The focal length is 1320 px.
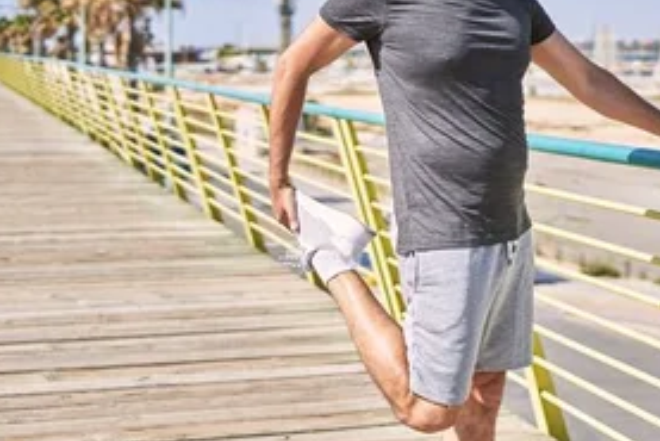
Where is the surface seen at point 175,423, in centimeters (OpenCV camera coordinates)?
(-58, 76, 501)

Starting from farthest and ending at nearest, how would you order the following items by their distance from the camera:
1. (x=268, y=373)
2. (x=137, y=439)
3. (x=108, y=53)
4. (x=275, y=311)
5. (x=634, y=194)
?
(x=634, y=194) → (x=108, y=53) → (x=275, y=311) → (x=268, y=373) → (x=137, y=439)

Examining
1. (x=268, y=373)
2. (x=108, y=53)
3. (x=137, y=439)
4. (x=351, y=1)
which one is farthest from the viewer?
(x=108, y=53)

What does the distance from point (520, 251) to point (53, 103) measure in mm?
24645

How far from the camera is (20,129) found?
22.7 metres

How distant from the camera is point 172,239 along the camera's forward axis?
9.79 metres

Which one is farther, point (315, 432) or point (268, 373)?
point (268, 373)

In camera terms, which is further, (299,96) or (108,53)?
(108,53)

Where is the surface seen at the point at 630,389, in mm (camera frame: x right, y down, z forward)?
(7054, 3979, 30662)

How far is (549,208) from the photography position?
61283mm

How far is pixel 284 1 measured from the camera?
40157 mm

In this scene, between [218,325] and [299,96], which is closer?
[299,96]

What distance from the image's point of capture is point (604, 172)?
77624 mm

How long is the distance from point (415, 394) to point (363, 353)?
20 centimetres

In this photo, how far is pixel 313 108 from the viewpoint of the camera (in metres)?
6.74

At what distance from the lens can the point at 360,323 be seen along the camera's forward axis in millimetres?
3210

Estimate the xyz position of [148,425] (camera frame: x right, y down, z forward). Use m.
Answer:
(-0.67, 0.77, 4.99)

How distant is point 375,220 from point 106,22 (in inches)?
1871

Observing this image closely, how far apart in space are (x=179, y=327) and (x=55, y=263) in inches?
90.2

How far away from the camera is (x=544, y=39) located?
315 centimetres

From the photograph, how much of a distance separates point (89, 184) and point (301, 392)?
28.4 ft

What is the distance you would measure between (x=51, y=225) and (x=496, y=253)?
8.03 m

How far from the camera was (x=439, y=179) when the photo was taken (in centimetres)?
297
